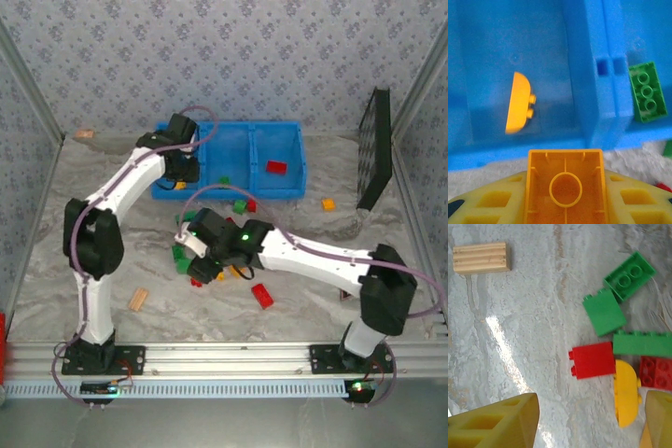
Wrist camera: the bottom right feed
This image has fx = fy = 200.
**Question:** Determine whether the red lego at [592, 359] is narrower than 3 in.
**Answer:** yes

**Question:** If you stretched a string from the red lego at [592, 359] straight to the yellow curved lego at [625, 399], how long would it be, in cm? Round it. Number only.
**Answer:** 5

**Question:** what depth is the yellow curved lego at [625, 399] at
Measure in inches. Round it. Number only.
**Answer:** 7

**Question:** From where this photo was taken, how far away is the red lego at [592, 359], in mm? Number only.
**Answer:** 192

